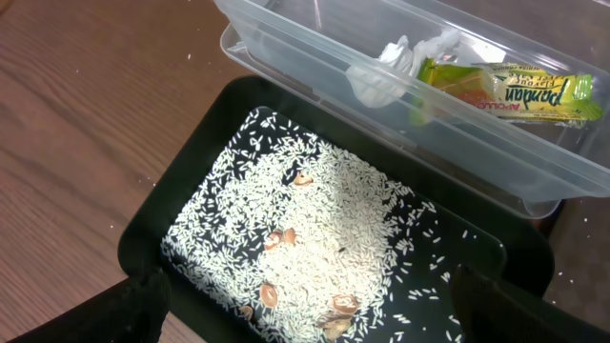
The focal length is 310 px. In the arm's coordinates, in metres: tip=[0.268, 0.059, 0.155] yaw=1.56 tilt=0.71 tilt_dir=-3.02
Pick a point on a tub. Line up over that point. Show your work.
Tub: at (315, 57)
Going straight down, the gripper lands at: (328, 262)
Gap right in the picture ≈ -0.005 m
Gap up in the picture ≈ 0.141 m
Picture right, in the arm's axes = (cos(yaw), sin(yaw)) = (cos(1.56), sin(1.56)) = (0.011, 1.000)
Picture up, in the arm's axes = (-sin(yaw), cos(yaw)) = (-1.000, 0.011)
Move = gap right × picture right + gap up × picture up = -0.005 × (0.011, 1.000) + 0.141 × (-1.000, 0.011) = (-0.141, -0.003) m
New position = tip + move = (0.268, 0.059) + (-0.141, -0.003) = (0.127, 0.056) m
Length of the move = √((-0.141)² + (-0.003)²) = 0.141 m
Lined up before the move (within 0.02 m)? 0.141 ≥ 0.02, so no
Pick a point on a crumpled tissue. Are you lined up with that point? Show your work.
Crumpled tissue: at (378, 80)
Going straight down, the gripper lands at: (328, 262)
Gap right in the picture ≈ 0.036 m
Gap up in the picture ≈ 0.111 m
Picture right, in the arm's axes = (cos(yaw), sin(yaw)) = (cos(1.56), sin(1.56)) = (0.011, 1.000)
Picture up, in the arm's axes = (-sin(yaw), cos(yaw)) = (-1.000, 0.011)
Move = gap right × picture right + gap up × picture up = 0.036 × (0.011, 1.000) + 0.111 × (-1.000, 0.011) = (-0.111, 0.037) m
New position = tip + move = (0.268, 0.059) + (-0.111, 0.037) = (0.157, 0.096) m
Length of the move = √((-0.111)² + 0.037²) = 0.117 m
Lined up (within 0.02 m)? 0.117 ≥ 0.02, so no
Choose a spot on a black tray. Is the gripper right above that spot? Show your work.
Black tray: at (191, 152)
Going straight down, the gripper lands at: (328, 262)
Gap right in the picture ≈ -0.112 m
Gap up in the picture ≈ 0.087 m
Picture right, in the arm's axes = (cos(yaw), sin(yaw)) = (cos(1.56), sin(1.56)) = (0.011, 1.000)
Picture up, in the arm's axes = (-sin(yaw), cos(yaw)) = (-1.000, 0.011)
Move = gap right × picture right + gap up × picture up = -0.112 × (0.011, 1.000) + 0.087 × (-1.000, 0.011) = (-0.088, -0.111) m
New position = tip + move = (0.268, 0.059) + (-0.088, -0.111) = (0.180, -0.052) m
Length of the move = √((-0.088)² + (-0.111)²) = 0.142 m
Lined up (within 0.02 m)? 0.142 ≥ 0.02, so no
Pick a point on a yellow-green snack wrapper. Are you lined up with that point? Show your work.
Yellow-green snack wrapper: at (505, 90)
Going straight down, the gripper lands at: (328, 262)
Gap right in the picture ≈ 0.147 m
Gap up in the picture ≈ 0.136 m
Picture right, in the arm's axes = (cos(yaw), sin(yaw)) = (cos(1.56), sin(1.56)) = (0.011, 1.000)
Picture up, in the arm's axes = (-sin(yaw), cos(yaw)) = (-1.000, 0.011)
Move = gap right × picture right + gap up × picture up = 0.147 × (0.011, 1.000) + 0.136 × (-1.000, 0.011) = (-0.134, 0.148) m
New position = tip + move = (0.268, 0.059) + (-0.134, 0.148) = (0.134, 0.207) m
Length of the move = √((-0.134)² + 0.148²) = 0.200 m
Lined up (within 0.02 m)? 0.200 ≥ 0.02, so no
